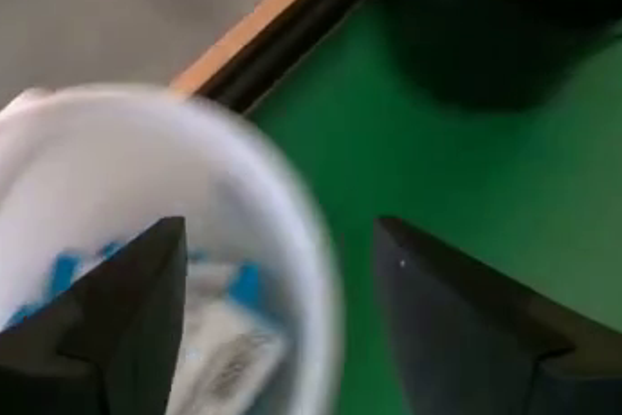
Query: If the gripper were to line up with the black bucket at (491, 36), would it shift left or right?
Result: I'd say right.
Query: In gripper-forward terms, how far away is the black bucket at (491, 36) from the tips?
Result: 0.133 meters in the pointing direction.
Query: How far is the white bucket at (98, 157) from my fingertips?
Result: I'd put it at 0.126 meters.
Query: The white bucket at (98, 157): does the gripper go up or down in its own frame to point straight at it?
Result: It's down in the gripper's frame.
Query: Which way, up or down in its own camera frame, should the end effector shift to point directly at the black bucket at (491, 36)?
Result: Move the hand up.
